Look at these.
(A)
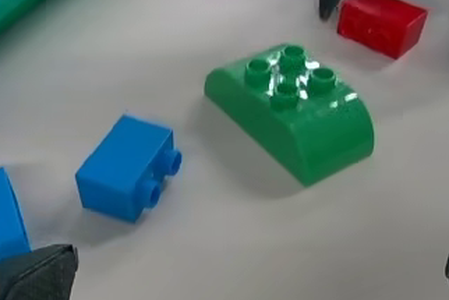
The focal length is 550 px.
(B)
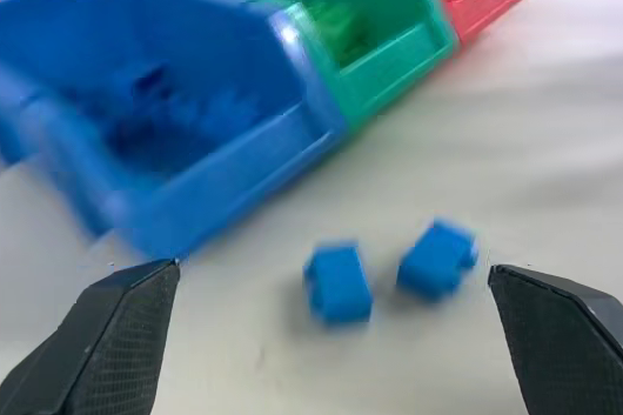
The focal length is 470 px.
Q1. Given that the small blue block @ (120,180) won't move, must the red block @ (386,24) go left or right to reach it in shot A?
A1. left

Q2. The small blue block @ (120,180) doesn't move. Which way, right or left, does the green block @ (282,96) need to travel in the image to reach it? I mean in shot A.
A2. left

